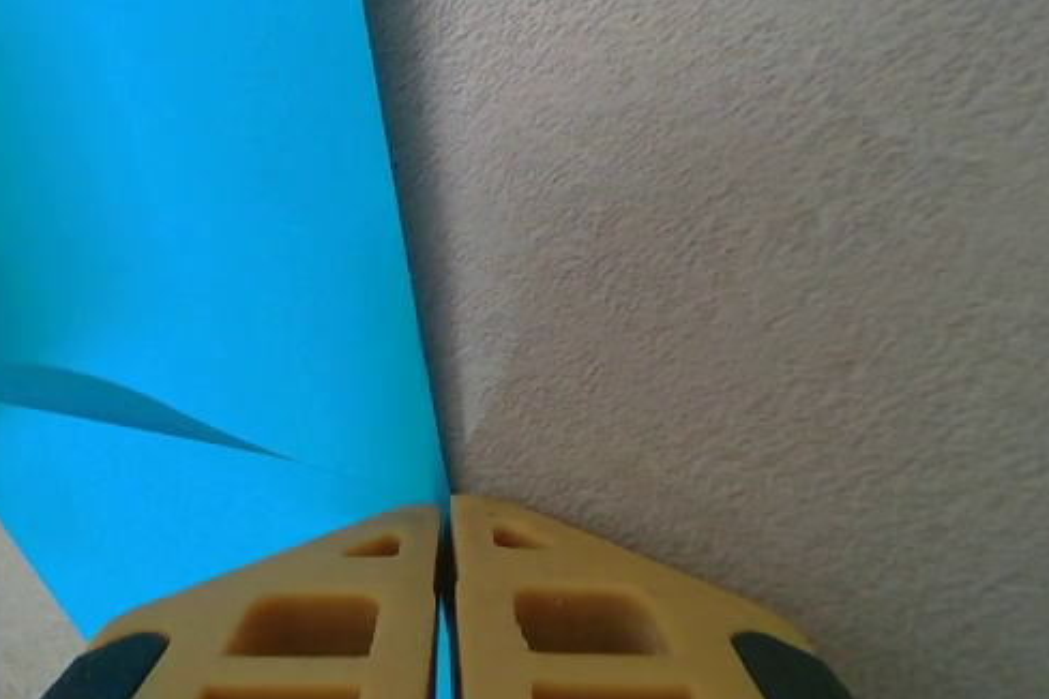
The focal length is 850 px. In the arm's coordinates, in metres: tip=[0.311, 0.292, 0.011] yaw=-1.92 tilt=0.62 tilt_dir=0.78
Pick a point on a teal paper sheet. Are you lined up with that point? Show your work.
Teal paper sheet: at (172, 372)
Where the gripper would land if lowered vertically: (451, 537)
Gap right in the image ≈ -0.044 m
Gap up in the image ≈ 0.010 m
Image right, in the arm's axes = (cos(yaw), sin(yaw)) = (cos(-1.92), sin(-1.92)) = (-0.342, -0.940)
Image up, in the arm's axes = (-sin(yaw), cos(yaw)) = (0.940, -0.342)
Move = gap right × image right + gap up × image up = -0.044 × (-0.342, -0.940) + 0.010 × (0.940, -0.342) = (0.024, 0.038) m
Goal = tip + move = (0.311, 0.292) + (0.024, 0.038) = (0.335, 0.330) m
Length of the move = √(0.024² + 0.038²) = 0.045 m
Lined up (within 0.02 m)? 0.045 ≥ 0.02, so no
